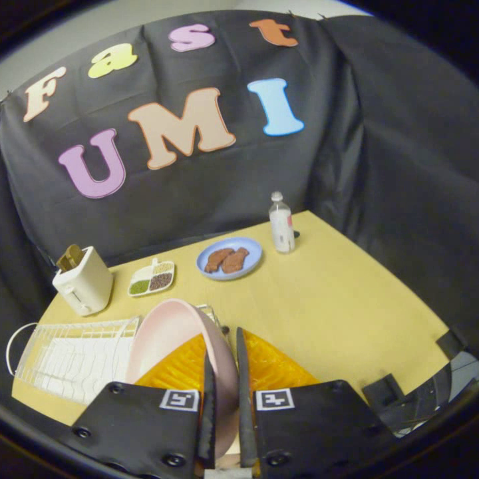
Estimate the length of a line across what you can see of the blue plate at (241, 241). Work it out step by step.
Real size ≈ 20.6 cm
Opposite edges: (197, 267), (262, 251)
Size in the image = sqrt((262 - 197)^2 + (267 - 251)^2) = 67 px
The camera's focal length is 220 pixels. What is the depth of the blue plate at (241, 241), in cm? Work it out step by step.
Depth = focal length * real size / size in the image = 220 * 20.6 / 67 = 67.6 cm
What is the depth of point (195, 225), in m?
0.925
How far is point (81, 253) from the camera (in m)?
0.628
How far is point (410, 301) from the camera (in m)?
0.342
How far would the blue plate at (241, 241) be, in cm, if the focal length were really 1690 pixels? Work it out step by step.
Depth = focal length * real size / size in the image = 1690 * 20.6 / 67 = 519.6 cm
